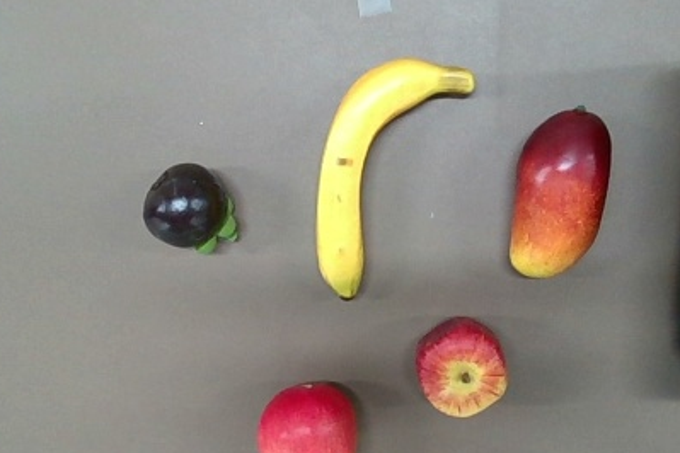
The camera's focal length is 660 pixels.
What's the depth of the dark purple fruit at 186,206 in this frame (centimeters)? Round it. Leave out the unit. 47
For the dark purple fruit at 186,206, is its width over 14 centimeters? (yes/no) no
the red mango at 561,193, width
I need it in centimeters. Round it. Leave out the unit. 6
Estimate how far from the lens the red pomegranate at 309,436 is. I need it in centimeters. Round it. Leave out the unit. 48
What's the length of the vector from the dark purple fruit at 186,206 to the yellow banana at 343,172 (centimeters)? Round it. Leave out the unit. 11
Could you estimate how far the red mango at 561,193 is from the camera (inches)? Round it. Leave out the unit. 17
